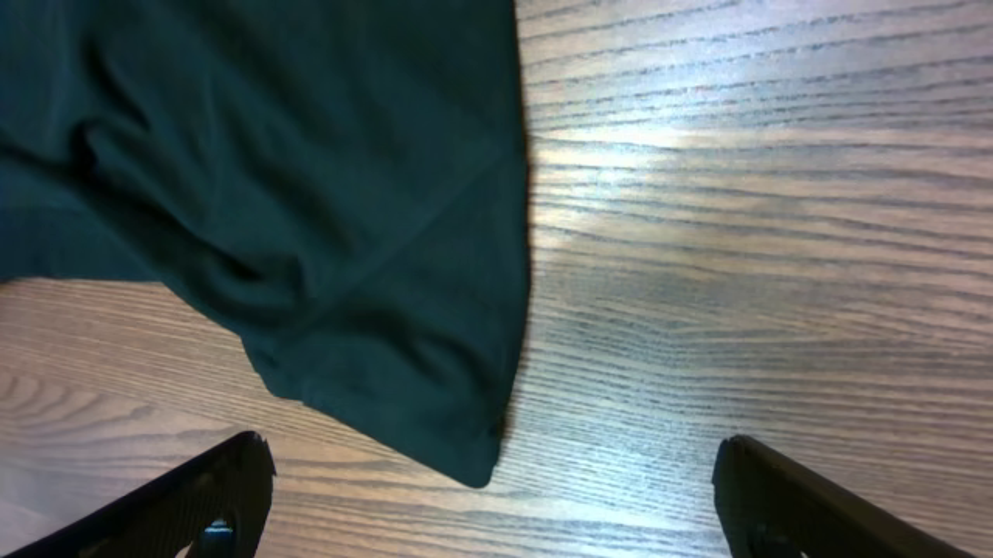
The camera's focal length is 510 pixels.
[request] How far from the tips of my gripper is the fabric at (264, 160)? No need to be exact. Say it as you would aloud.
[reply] twenty centimetres
